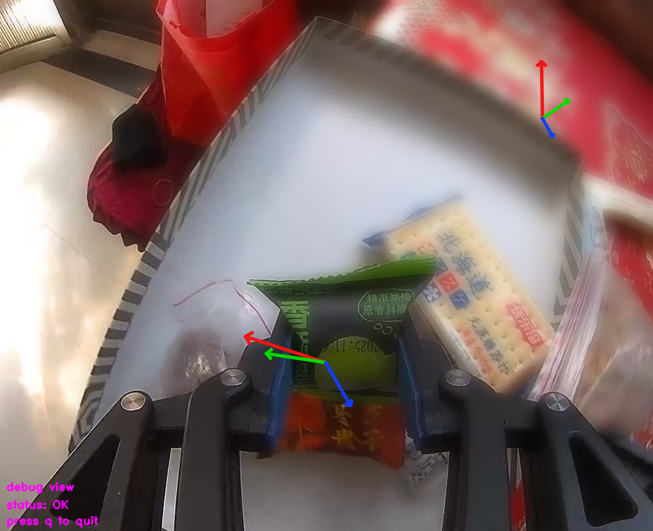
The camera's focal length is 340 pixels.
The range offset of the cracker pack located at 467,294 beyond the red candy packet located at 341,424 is 0.9 inches.
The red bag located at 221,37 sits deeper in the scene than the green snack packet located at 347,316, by 7.6 inches.
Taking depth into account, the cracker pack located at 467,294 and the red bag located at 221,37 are 13.8 inches apart.
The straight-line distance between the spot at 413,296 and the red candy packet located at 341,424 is 2.9 inches.
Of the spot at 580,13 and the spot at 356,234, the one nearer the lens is the spot at 356,234.
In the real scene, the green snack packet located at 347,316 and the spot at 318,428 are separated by 2.7 inches, point to point.
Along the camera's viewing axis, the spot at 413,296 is 4.1 inches out.
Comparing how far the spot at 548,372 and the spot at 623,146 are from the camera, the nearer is the spot at 548,372.
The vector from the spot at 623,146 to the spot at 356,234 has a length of 14.2 inches.
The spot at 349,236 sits 7.5 inches from the camera.
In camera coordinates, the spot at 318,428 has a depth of 5.5 inches.
